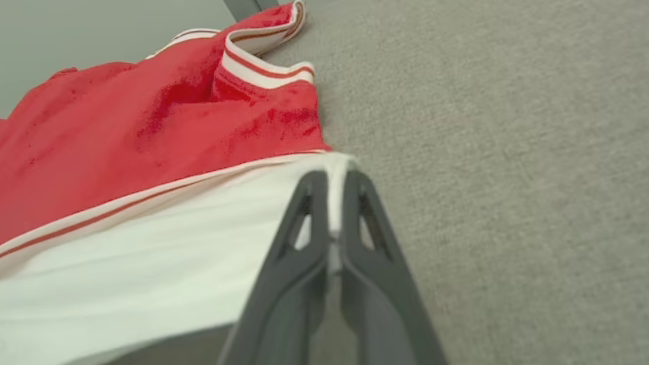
Please determine how far apart the spot at pixel (410, 234) and the spot at pixel (527, 149) are. (in cm)

5.3 cm.

Please determine how far apart the spot at pixel (550, 238) and the spot at pixel (585, 306) are. (in cm)

2.3 cm.

Please determine how far apart the spot at pixel (626, 0) and the spot at pixel (77, 163) are. (in cm)

27.1 cm.

